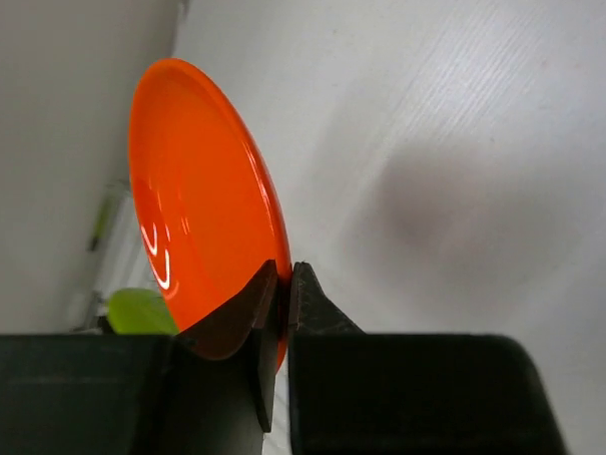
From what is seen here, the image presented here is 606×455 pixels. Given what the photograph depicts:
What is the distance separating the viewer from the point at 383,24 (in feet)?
1.19

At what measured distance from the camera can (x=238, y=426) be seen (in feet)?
0.22

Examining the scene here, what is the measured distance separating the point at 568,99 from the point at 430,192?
0.12m

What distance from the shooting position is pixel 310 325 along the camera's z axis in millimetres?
85

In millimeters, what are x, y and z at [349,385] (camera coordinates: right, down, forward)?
(4, 12, 31)

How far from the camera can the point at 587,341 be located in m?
0.31

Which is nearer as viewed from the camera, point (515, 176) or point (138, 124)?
point (138, 124)

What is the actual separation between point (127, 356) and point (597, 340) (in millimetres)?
374

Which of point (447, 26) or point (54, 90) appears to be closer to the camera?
point (447, 26)

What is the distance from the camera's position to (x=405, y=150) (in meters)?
0.37

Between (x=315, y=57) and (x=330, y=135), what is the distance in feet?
0.27

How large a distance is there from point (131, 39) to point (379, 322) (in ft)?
1.47

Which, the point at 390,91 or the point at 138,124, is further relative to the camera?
the point at 390,91

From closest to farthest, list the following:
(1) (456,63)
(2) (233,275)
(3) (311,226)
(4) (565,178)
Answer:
(2) (233,275) < (4) (565,178) < (1) (456,63) < (3) (311,226)

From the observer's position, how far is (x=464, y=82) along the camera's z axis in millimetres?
334

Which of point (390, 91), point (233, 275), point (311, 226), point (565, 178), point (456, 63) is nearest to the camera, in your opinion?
point (233, 275)

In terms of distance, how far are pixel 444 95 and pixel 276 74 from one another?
0.18m

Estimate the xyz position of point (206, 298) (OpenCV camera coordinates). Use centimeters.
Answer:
(-5.2, 3.8, 21.3)

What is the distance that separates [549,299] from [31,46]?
557 mm

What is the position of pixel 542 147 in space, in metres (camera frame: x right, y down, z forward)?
(0.190, -0.063, 0.309)

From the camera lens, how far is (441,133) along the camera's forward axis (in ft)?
1.14

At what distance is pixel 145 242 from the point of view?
239 mm

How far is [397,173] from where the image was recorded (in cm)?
37.3
